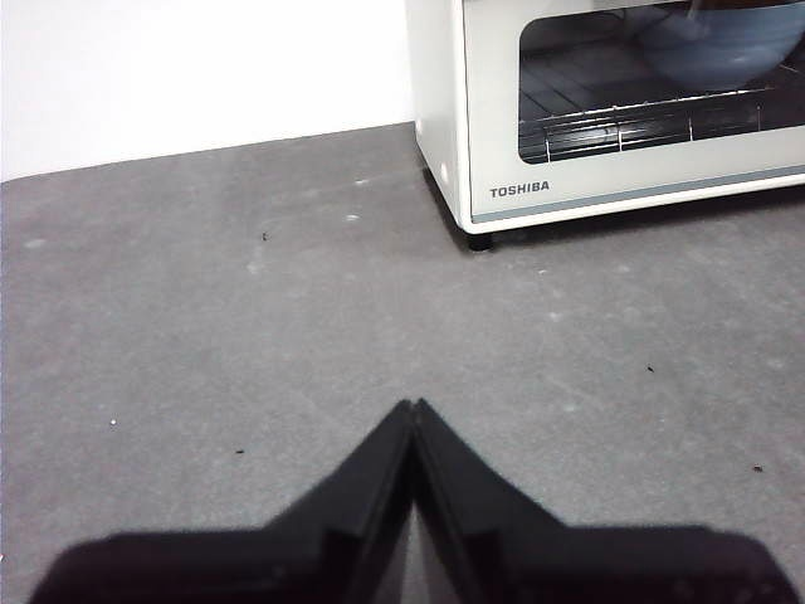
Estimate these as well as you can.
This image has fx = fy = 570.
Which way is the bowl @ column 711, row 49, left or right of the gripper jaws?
Right.
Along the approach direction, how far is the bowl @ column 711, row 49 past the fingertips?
295 millimetres.
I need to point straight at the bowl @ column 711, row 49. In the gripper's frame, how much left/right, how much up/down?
Right 190 millimetres; up 94 millimetres.
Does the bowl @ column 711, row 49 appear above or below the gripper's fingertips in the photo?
Above.
